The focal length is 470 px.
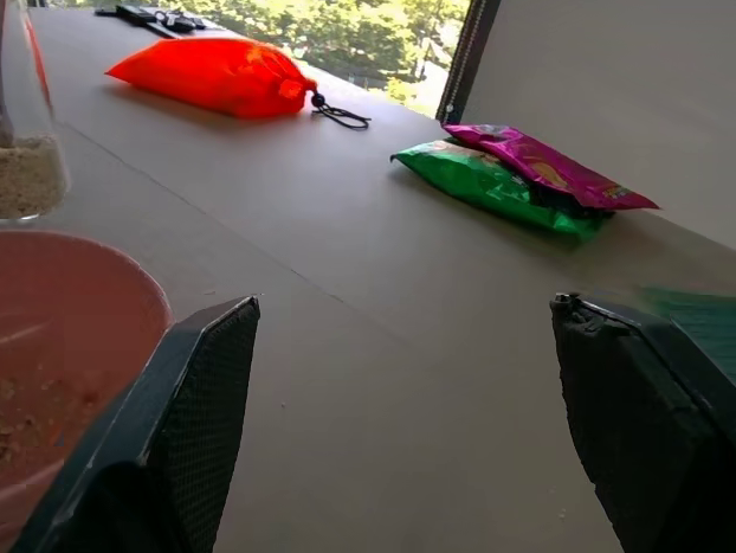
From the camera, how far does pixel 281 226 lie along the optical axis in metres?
0.330

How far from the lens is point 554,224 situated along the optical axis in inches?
16.30

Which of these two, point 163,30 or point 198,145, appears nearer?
point 198,145

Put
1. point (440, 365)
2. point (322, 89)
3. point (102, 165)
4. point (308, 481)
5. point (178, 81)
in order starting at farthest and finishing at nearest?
point (322, 89) > point (178, 81) > point (102, 165) > point (440, 365) > point (308, 481)

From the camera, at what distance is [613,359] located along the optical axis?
0.244ft

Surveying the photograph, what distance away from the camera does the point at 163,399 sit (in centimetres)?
6.0

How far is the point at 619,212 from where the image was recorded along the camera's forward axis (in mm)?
549

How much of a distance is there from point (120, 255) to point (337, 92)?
50.0 centimetres

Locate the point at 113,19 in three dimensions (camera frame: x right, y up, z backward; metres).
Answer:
(-0.351, 0.354, -0.641)

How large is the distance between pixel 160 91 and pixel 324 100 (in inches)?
8.00

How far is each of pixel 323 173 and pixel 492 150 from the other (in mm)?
180

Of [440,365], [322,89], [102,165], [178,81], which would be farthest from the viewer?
[322,89]

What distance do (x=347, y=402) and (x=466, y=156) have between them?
314mm

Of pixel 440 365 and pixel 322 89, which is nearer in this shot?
pixel 440 365

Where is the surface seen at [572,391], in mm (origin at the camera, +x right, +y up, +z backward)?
(39, -22, -90)

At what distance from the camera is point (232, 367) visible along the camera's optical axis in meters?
0.083

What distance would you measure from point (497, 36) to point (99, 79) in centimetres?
56.2

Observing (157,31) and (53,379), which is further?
(157,31)

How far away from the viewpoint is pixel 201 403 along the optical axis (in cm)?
6.8

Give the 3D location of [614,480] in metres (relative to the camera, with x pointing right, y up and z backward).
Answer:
(0.039, -0.032, -0.074)

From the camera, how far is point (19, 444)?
167mm

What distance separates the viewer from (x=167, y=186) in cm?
33.4

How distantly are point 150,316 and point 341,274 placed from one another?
0.444 ft
